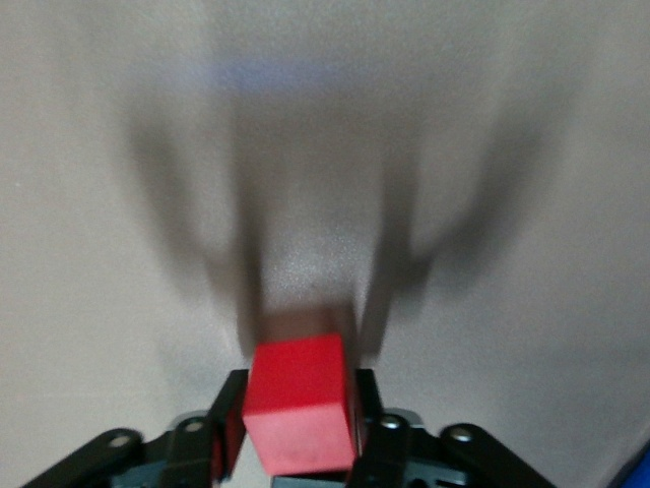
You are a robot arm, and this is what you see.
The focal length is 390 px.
What's the z-distance of point <187, 214> from the camera? I need it in centimeters. Just the number.
13.3
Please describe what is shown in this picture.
A black two-fingered gripper has a red cube between its fingers, with blurred shadows cast across a plain grey surface.
Could you work out the distance between point <284, 229> and point <442, 222>? I need it in centimeters. Just the number.
5.4
The small red plastic cube at <300, 403> — depth? I need it in centimeters. Just the number.
13.1
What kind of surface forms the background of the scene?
The background is a plain, smooth grey surface.
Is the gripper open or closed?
Closed around an object
